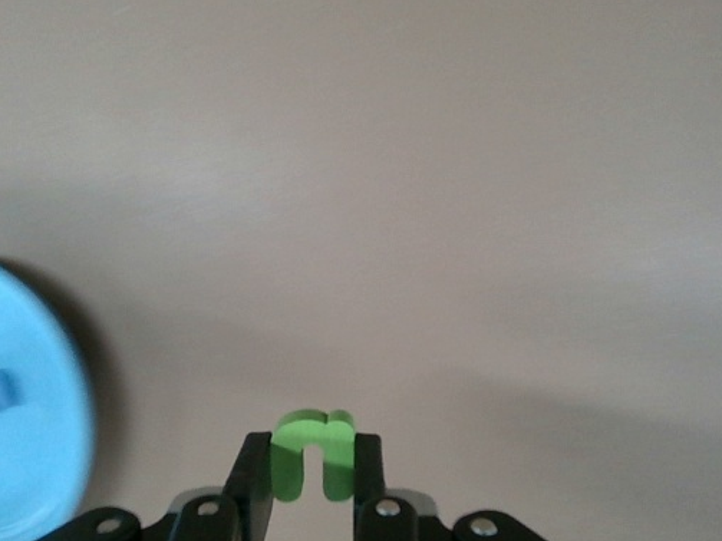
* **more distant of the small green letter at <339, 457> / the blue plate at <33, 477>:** the blue plate
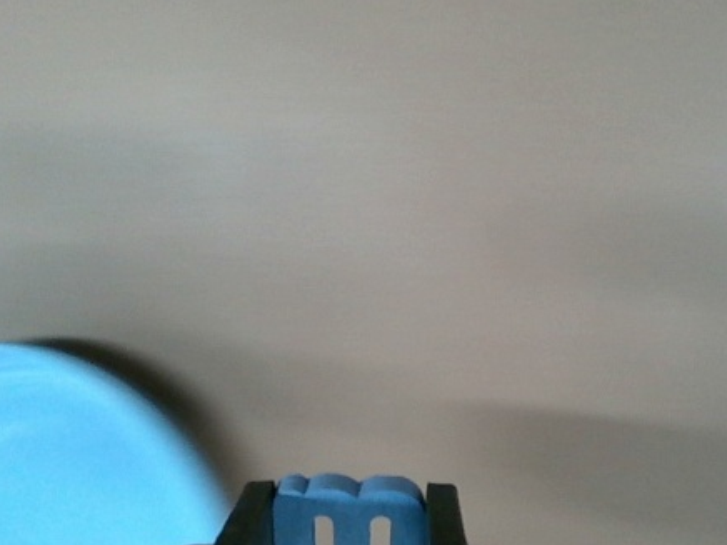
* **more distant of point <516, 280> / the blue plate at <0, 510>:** the blue plate at <0, 510>
